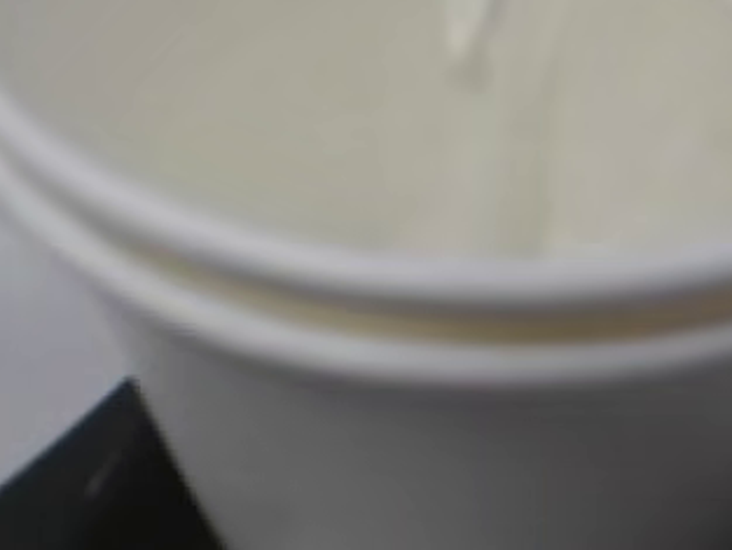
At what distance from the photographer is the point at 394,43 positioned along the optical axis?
0.396 feet

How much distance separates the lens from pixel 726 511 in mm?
93

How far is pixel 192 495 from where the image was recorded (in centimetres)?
10.9

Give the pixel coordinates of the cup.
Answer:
(496,232)

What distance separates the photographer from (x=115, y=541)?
91 millimetres

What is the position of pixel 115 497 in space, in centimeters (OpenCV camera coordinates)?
(-1.8, 1.6, 9.1)

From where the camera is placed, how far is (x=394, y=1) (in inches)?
4.65

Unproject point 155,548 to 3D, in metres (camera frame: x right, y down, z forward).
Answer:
(-0.017, 0.022, 0.100)

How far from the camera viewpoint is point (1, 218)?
0.196m

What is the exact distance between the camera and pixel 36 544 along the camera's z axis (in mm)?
84

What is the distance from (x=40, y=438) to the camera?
170 mm
